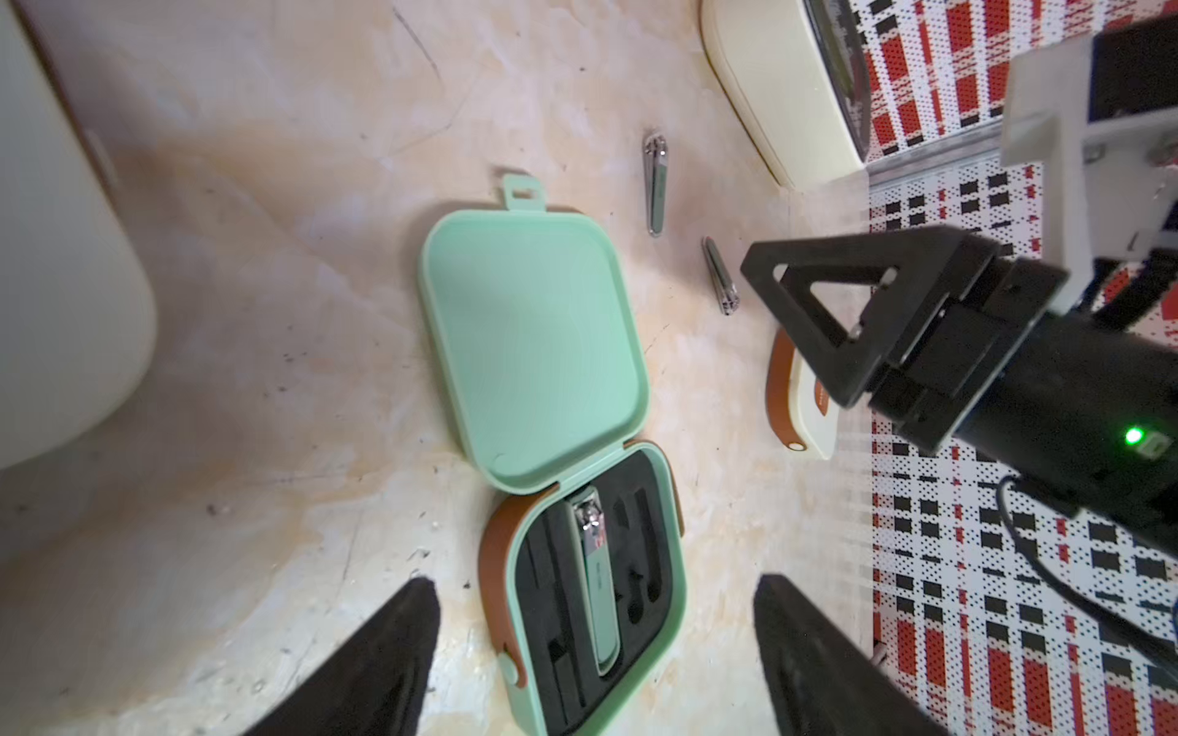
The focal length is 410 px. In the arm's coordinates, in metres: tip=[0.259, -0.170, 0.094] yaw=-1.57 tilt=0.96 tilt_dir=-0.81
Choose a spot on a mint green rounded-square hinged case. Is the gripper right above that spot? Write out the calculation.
Mint green rounded-square hinged case: pixel (536, 345)
Spot straight below the gripper: (433, 534)
Gap right in the image ≈ 0.040 m
Gap up in the image ≈ 0.069 m
Image right, in the arm's axes = (cos(yaw), sin(yaw)) = (cos(-1.57), sin(-1.57)) = (0.001, -1.000)
Image up, in the arm's axes = (-sin(yaw), cos(yaw)) = (1.000, 0.001)
Move = gap right × image right + gap up × image up = 0.040 × (0.001, -1.000) + 0.069 × (1.000, 0.001) = (0.069, -0.040) m
Goal = tip + move = (0.259, -0.170) + (0.069, -0.040) = (0.328, -0.210) m
Length of the move = √(0.069² + (-0.040)²) = 0.080 m
Lined up (within 0.02 m)? 0.080 ≥ 0.02, so no
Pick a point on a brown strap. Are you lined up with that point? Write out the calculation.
Brown strap: pixel (780, 391)
Spot straight below the gripper: (433, 534)
Gap right in the image ≈ 0.292 m
Gap up in the image ≈ 0.062 m
Image right, in the arm's axes = (cos(yaw), sin(yaw)) = (cos(-1.57), sin(-1.57)) = (0.001, -1.000)
Image up, in the arm's axes = (-sin(yaw), cos(yaw)) = (1.000, 0.001)
Move = gap right × image right + gap up × image up = 0.292 × (0.001, -1.000) + 0.062 × (1.000, 0.001) = (0.062, -0.292) m
Goal = tip + move = (0.259, -0.170) + (0.062, -0.292) = (0.321, -0.462) m
Length of the move = √(0.062² + (-0.292)²) = 0.299 m
Lined up (within 0.02 m)? 0.299 ≥ 0.02, so no
